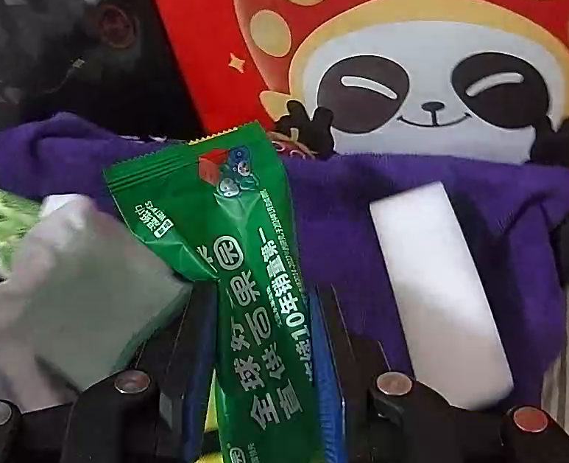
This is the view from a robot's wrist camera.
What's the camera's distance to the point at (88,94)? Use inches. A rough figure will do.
Looks like 9 inches.
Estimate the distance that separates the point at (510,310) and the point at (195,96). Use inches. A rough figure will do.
My estimate is 7 inches.
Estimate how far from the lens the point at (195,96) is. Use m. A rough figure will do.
Around 0.21 metres.
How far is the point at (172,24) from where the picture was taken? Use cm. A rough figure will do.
About 18 centimetres.
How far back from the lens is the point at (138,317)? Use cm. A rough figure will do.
Depth: 19 centimetres.
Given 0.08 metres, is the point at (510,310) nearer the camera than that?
no
